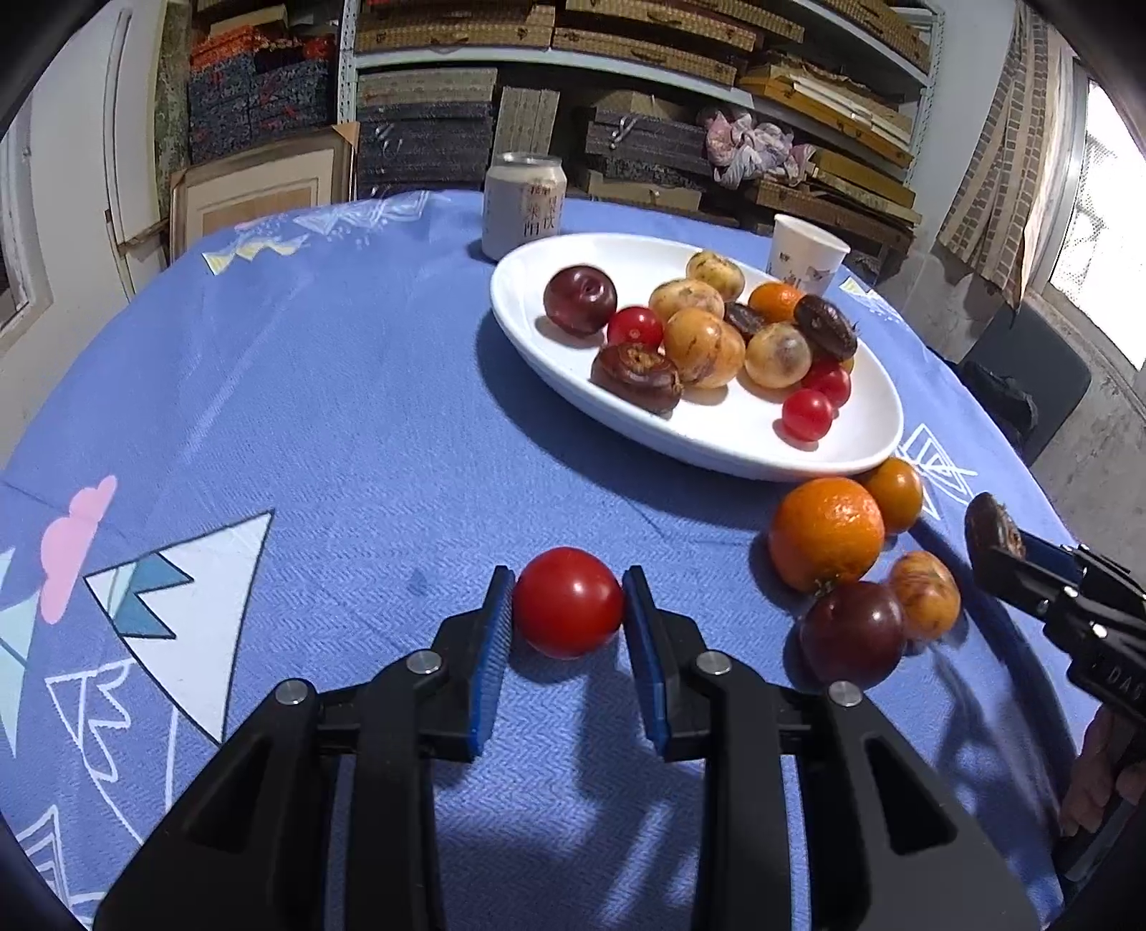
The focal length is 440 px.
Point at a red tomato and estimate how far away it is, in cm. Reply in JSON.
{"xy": [566, 596], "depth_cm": 10.6}
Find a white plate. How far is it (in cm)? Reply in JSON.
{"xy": [642, 266], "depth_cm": 30.6}
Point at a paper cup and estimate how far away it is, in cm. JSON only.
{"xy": [806, 256], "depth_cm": 29.2}
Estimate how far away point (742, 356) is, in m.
0.20
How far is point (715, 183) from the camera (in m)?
1.09
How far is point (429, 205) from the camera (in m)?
0.39
